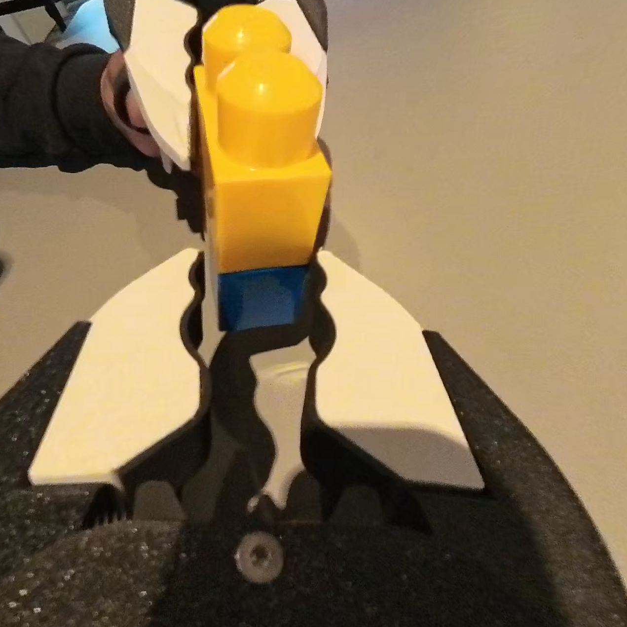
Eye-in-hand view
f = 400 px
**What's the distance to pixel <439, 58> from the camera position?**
31.0 cm

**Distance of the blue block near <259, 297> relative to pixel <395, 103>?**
22.4 cm

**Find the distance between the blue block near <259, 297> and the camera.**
13.6 cm

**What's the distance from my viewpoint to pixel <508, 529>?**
6.3 cm

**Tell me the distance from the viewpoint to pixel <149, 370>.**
7.6 cm

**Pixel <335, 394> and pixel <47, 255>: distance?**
26.3 cm

